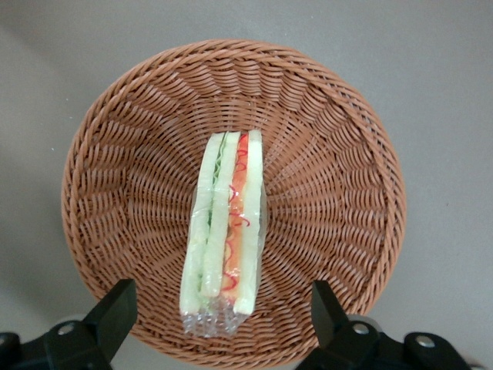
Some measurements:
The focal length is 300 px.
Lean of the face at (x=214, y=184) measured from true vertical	44 deg
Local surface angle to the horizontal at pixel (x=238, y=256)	42 deg
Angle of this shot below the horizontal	78 deg
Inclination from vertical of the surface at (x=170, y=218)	88 deg
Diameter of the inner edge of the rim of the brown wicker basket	27.3cm
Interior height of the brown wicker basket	4.5cm
